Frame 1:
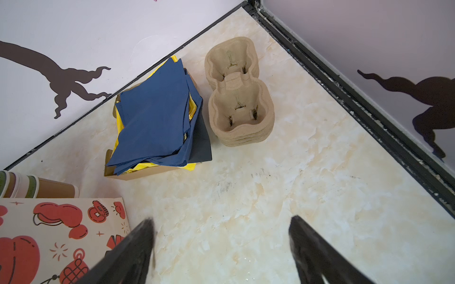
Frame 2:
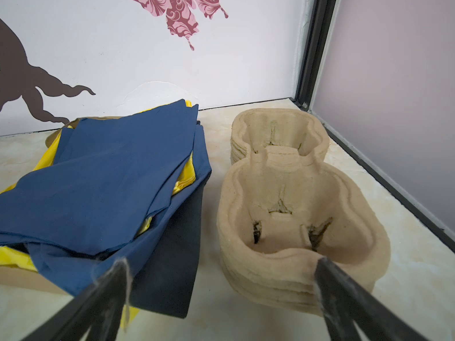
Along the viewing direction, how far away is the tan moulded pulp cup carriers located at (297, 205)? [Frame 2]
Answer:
I'd say 18.2 centimeters.
